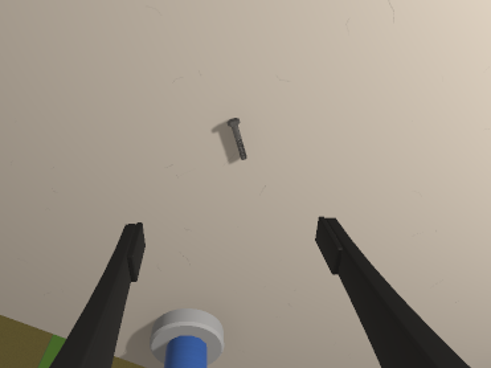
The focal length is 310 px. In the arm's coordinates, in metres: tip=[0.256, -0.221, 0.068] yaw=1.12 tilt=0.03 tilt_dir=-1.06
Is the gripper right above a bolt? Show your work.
Bolt: pixel (237, 137)
Spot straight below the gripper: (218, 118)
Offset right in the image ≈ 0.016 m
Offset up in the image ≈ -0.015 m
Image right, in the arm's axes = (cos(yaw), sin(yaw)) = (cos(1.12), sin(1.12)) = (0.436, 0.900)
Image up, in the arm's axes = (-sin(yaw), cos(yaw)) = (-0.900, 0.436)
Move = offset right * image right + offset up * image up = 0.016 * (0.436, 0.900) + (-0.015) * (-0.900, 0.436) = (0.020, 0.008) m
Target = tip + move = (0.256, -0.221) + (0.020, 0.008) = (0.276, -0.213) m
Distance to move = sqrt(0.020^2 + 0.008^2) = 0.022 m
Lined up (within 0.02 m)? 0.022 >= 0.02, so no
